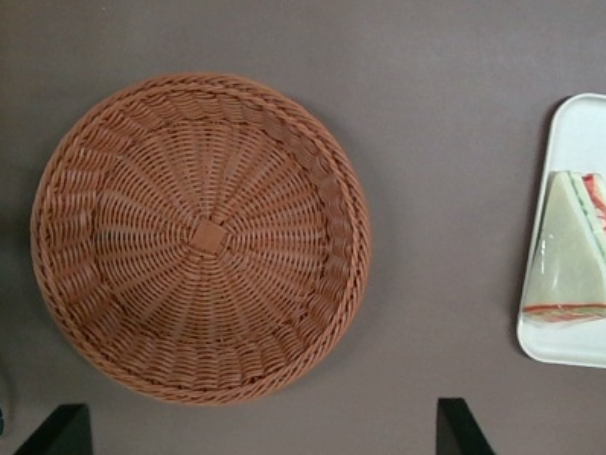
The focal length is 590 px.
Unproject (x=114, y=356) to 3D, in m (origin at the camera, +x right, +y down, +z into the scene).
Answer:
(-0.168, 0.116, 0.546)

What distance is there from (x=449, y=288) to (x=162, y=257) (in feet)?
0.915

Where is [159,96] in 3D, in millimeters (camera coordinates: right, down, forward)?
(-121, -111, 504)

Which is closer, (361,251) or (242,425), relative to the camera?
(361,251)

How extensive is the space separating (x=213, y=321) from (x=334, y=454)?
187 millimetres

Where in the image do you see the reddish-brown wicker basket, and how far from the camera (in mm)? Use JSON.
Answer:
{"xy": [203, 235], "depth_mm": 556}

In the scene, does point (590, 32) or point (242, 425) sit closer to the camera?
point (590, 32)

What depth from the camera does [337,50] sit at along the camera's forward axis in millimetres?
541

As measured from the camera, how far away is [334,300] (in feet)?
1.759

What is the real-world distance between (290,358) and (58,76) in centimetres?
33.4

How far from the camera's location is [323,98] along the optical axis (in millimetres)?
548

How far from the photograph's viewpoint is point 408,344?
588 mm

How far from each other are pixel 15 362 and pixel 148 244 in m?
0.183

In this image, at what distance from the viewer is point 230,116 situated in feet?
1.734

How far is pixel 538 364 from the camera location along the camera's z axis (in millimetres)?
588

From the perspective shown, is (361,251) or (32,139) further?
(32,139)

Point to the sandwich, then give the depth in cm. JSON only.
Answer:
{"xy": [583, 251], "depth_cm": 52.6}

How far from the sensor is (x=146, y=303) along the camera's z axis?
573mm

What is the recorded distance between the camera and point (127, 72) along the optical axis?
1.802ft
